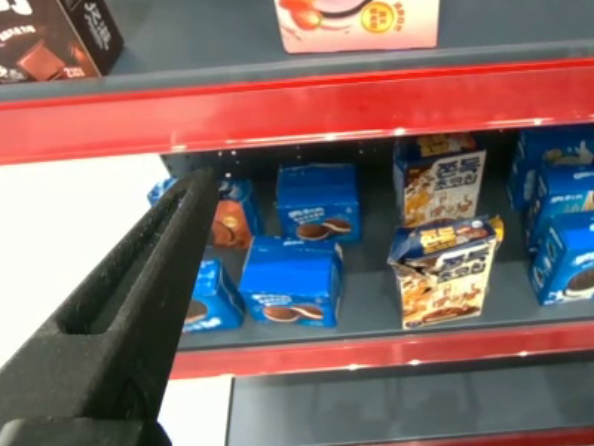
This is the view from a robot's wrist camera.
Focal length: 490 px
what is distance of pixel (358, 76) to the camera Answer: 27.9 centimeters
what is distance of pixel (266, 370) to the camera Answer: 63.1 centimeters
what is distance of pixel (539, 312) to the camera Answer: 57.5 centimeters
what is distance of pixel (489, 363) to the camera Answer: 93.7 centimeters
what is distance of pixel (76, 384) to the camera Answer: 7.6 centimeters
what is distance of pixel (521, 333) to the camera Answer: 57.4 centimeters
